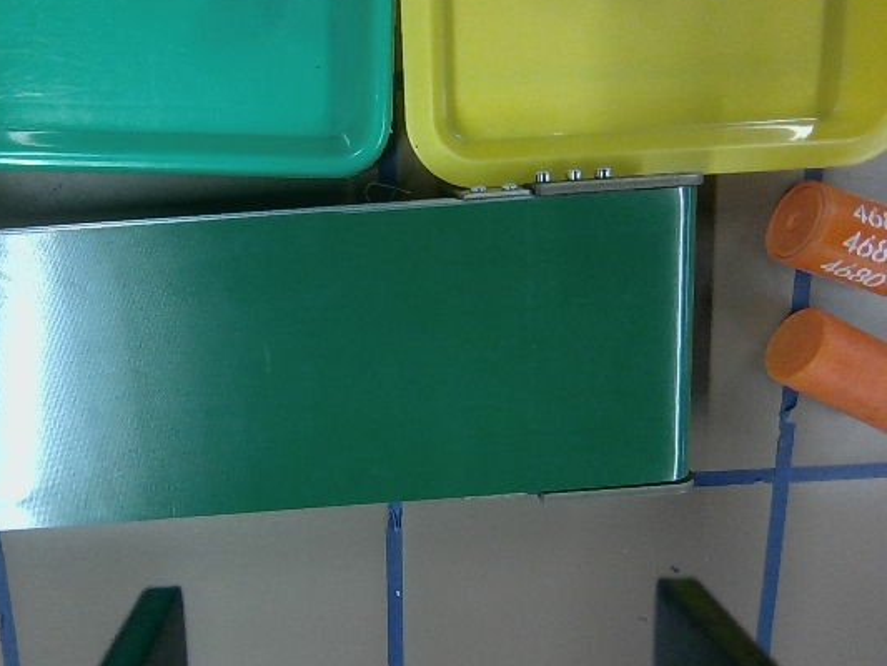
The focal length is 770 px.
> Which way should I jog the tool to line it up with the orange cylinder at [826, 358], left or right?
Right
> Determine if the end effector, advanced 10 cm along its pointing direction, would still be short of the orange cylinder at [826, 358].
Yes
